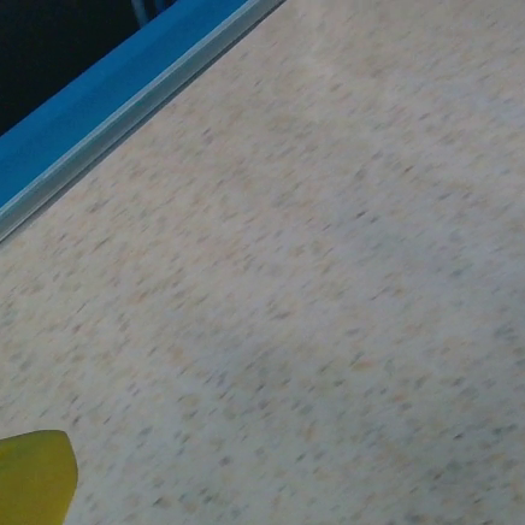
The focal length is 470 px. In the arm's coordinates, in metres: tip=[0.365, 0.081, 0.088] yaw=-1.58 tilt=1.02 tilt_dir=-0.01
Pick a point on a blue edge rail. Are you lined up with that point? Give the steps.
Blue edge rail: pixel (70, 145)
Where the gripper would land if lowered straight down: (307, 507)
Gap right in the image ≈ -0.136 m
Gap up in the image ≈ 0.188 m
Image right, in the arm's axes = (cos(yaw), sin(yaw)) = (cos(-1.58), sin(-1.58)) = (-0.009, -1.000)
Image up, in the arm's axes = (-sin(yaw), cos(yaw)) = (1.000, -0.009)
Move = gap right · image right + gap up · image up = -0.136 · (-0.009, -1.000) + 0.188 · (1.000, -0.009) = (0.189, 0.134) m
Target = tip + move = (0.365, 0.081) + (0.189, 0.134) = (0.554, 0.215) m
Distance to move = √(0.189² + 0.134²) = 0.232 m
Lined up (within 0.02 m)? 0.232 ≥ 0.02, so no
